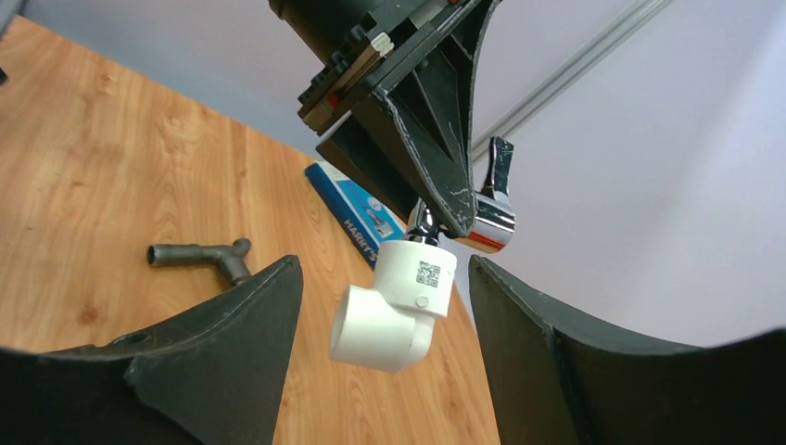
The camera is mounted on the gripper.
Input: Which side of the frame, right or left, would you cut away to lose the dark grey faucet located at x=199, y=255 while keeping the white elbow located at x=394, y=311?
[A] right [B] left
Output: [B] left
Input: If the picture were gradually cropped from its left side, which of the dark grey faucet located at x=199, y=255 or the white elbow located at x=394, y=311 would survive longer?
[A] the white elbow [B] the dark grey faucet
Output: [A] the white elbow
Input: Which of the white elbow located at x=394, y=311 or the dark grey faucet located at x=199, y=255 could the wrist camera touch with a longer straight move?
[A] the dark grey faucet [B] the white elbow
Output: [A] the dark grey faucet
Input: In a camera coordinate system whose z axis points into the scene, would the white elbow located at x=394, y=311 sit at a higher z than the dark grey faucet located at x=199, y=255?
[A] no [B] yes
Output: [A] no
